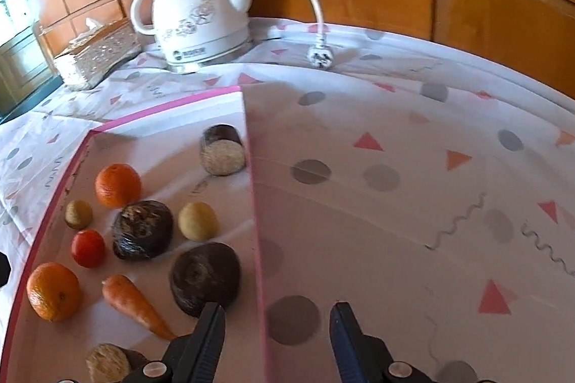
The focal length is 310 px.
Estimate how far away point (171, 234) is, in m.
0.204
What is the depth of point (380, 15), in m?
0.357
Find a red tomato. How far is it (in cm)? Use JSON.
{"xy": [88, 248], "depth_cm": 19.2}
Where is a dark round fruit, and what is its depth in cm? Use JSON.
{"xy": [206, 275], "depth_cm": 16.3}
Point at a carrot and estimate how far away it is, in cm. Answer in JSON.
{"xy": [121, 293], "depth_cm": 16.7}
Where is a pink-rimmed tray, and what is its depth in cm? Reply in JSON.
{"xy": [158, 140], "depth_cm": 29.7}
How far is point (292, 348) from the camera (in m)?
0.157
